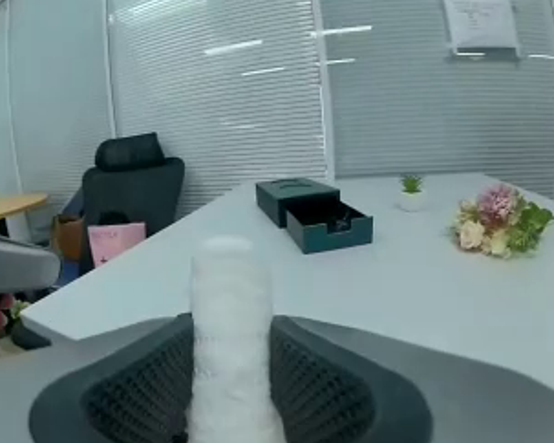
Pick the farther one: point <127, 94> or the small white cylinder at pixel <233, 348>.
Point <127, 94>.
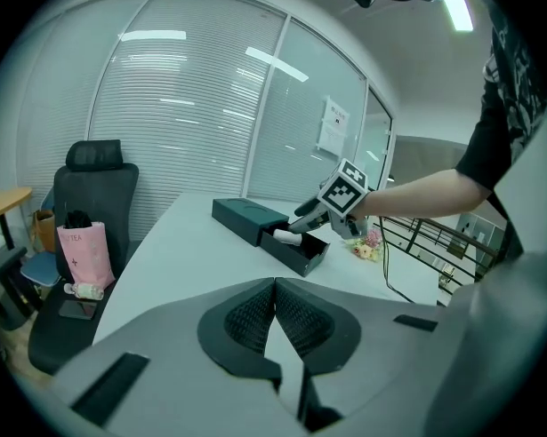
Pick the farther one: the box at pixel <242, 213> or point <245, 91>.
Point <245, 91>.
